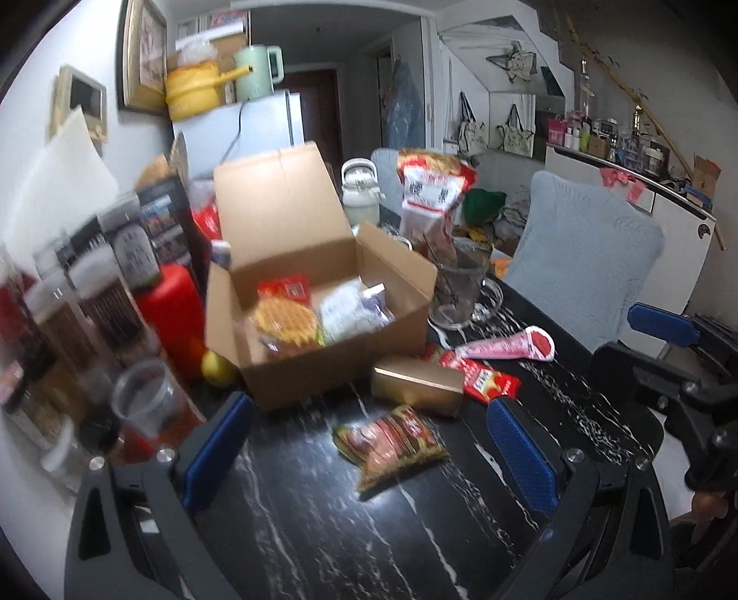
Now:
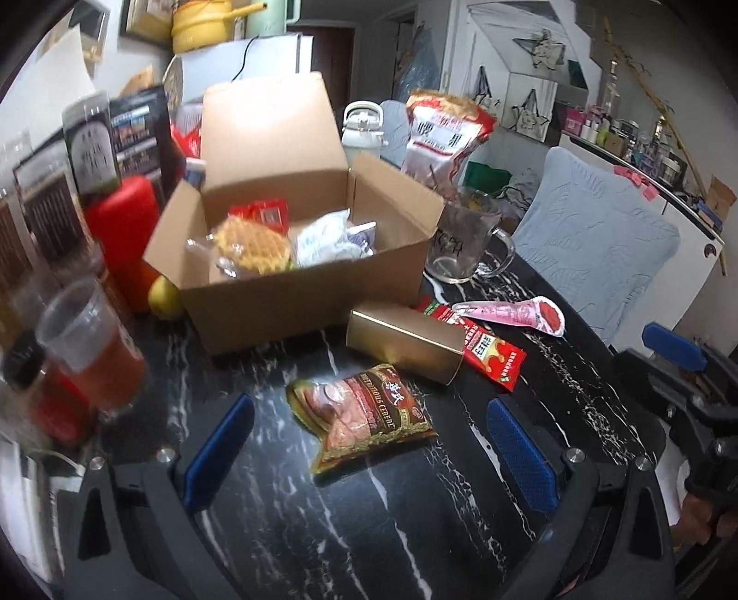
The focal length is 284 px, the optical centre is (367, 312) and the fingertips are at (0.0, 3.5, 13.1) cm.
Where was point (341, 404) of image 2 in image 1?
[374, 439]
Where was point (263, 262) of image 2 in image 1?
[298, 335]
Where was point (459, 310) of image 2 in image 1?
[461, 352]
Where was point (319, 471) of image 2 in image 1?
[363, 489]
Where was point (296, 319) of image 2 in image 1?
[330, 377]
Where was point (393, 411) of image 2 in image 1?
[413, 440]
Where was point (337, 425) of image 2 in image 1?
[372, 455]
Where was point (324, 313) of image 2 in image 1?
[351, 370]
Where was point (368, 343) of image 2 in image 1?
[389, 391]
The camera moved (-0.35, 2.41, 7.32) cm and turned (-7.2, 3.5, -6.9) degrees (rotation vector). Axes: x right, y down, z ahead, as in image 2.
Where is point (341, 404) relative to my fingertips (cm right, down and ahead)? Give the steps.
Match in image 1: (374, 439)
Lens distortion: small
Corrected for the turn = (374, 439) rotated by (7.2, -3.5, 6.9) degrees = (344, 397)
Parallax in y = 397 - 404 = -7 px, too small to triangulate
Depth by eye ≈ 19.4 cm
Right of the camera ≈ -1.9 cm
Down from the camera ≈ 6.6 cm
Offset = (right, down, depth) - fingertips = (-1.9, 6.6, 19.4) - (0.0, 3.5, 13.1) = (-1.9, 3.1, 6.3) cm
Would closing now pinch that exact spot? no
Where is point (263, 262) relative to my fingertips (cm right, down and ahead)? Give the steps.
Match in image 1: (298, 335)
Lens distortion: too large to triangulate
Depth by eye ≈ 27.1 cm
Right of the camera ≈ -10.6 cm
Down from the camera ≈ -5.0 cm
Offset = (right, down, depth) - fingertips = (-10.6, -5.0, 27.1) - (0.0, 3.5, 13.1) = (-10.6, -8.5, 14.0) cm
Would closing now pinch that exact spot? no
